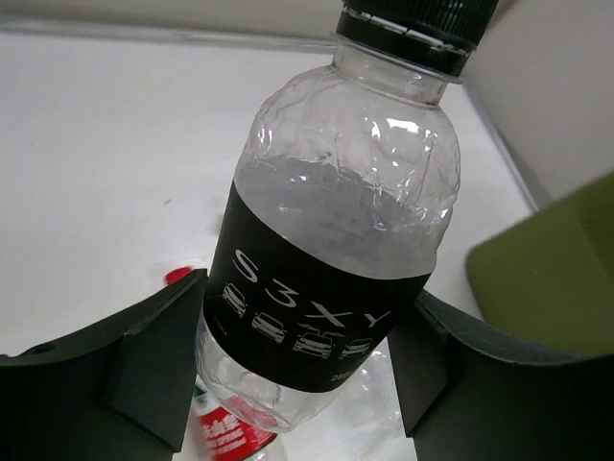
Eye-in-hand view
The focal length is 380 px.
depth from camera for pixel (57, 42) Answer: That's 18.9 in.
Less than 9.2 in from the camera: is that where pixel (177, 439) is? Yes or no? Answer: yes
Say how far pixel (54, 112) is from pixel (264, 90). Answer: Close to 11.3 in.
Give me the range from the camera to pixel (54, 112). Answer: It's roughly 17.4 in from the lens.
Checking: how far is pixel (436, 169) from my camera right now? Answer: Roughly 3.1 in from the viewpoint.
